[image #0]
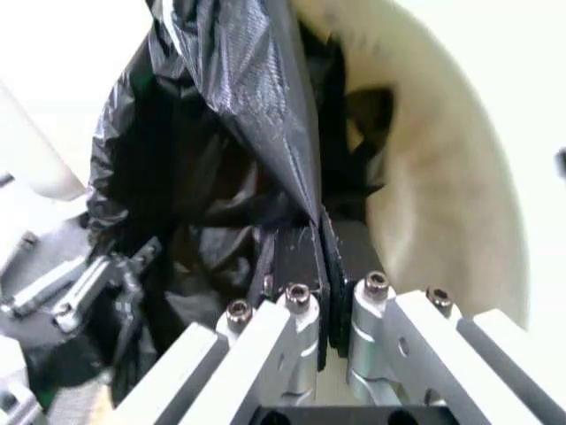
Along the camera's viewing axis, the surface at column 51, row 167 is 96cm out.
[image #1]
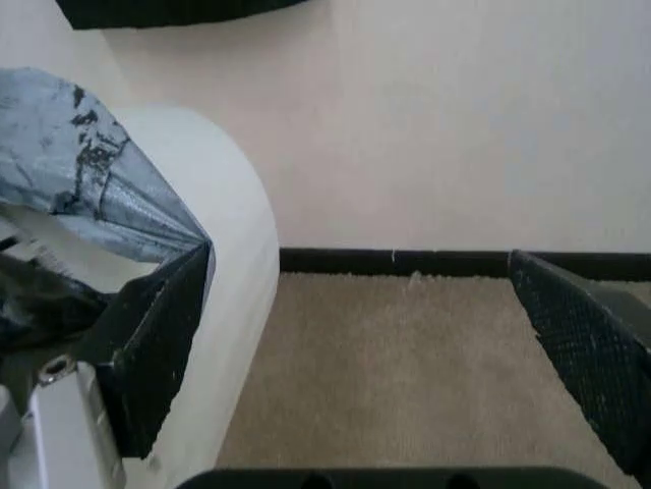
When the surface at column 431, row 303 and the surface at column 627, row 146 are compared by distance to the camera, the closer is the surface at column 627, row 146.
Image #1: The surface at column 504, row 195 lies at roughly 51cm from the camera.
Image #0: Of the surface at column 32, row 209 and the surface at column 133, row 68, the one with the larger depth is the surface at column 32, row 209.
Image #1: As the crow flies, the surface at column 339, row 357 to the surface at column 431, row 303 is 19cm.
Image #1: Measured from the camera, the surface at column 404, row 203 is 55cm away.
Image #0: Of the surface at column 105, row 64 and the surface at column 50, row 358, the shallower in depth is the surface at column 50, row 358.
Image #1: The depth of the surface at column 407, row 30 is 38cm.
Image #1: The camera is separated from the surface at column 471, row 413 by 53cm.
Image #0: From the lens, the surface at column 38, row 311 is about 16cm away.
